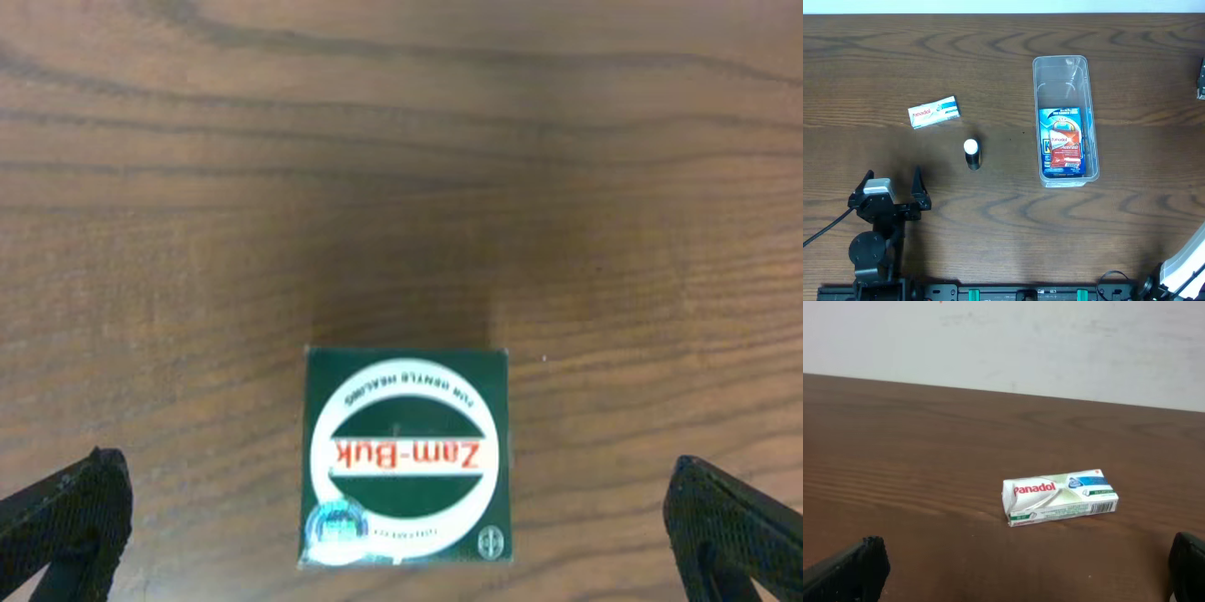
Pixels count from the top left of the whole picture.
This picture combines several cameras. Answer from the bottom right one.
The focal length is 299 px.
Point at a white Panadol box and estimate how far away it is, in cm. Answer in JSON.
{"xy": [1060, 499], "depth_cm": 31.7}
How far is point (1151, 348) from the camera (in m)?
0.539
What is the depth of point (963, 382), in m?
0.610
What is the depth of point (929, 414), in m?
0.516
